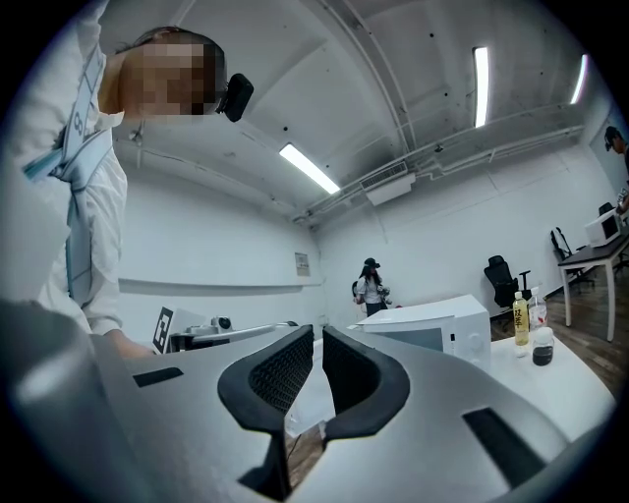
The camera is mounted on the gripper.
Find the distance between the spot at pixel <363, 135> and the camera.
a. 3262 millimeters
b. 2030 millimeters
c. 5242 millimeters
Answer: b
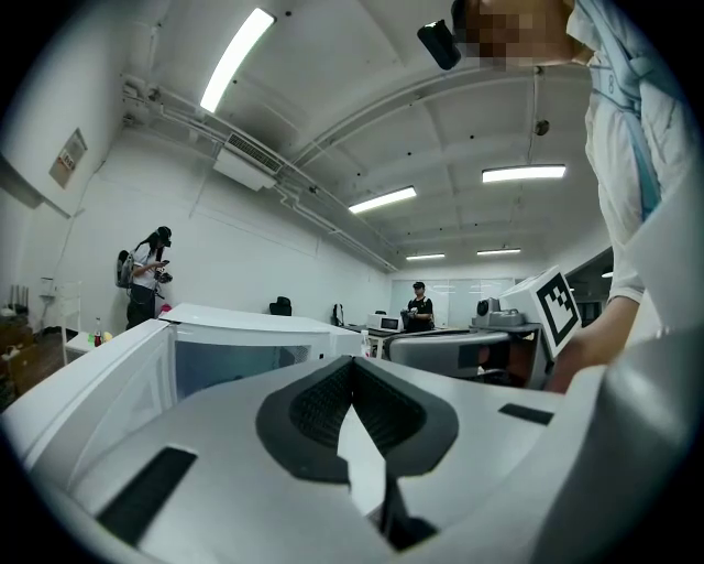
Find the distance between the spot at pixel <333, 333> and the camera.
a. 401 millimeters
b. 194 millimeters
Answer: a
